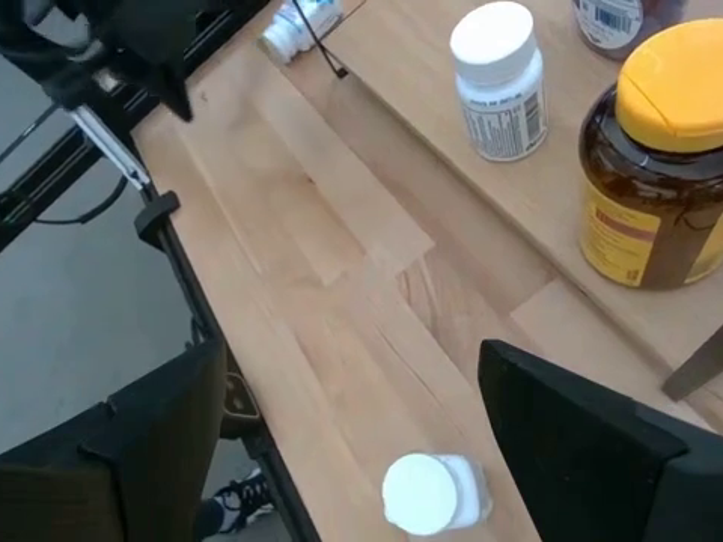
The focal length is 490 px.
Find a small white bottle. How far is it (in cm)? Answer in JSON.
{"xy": [499, 60], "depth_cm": 26.8}
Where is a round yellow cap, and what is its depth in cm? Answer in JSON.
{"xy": [702, 74], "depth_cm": 16.7}
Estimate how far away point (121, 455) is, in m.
0.060
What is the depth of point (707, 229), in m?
0.200
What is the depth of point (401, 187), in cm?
42.0
